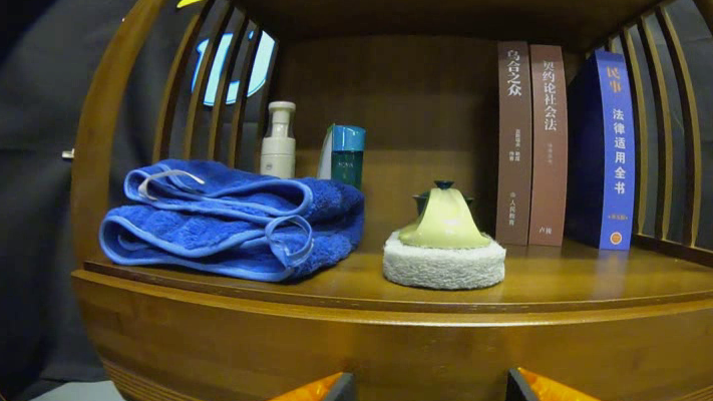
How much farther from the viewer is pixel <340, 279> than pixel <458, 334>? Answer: around 2.6 inches
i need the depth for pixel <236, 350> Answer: around 5.5 inches
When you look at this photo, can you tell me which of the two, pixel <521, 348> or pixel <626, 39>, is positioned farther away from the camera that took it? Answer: pixel <626, 39>
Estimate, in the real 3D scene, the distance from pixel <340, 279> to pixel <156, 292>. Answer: around 4.4 inches
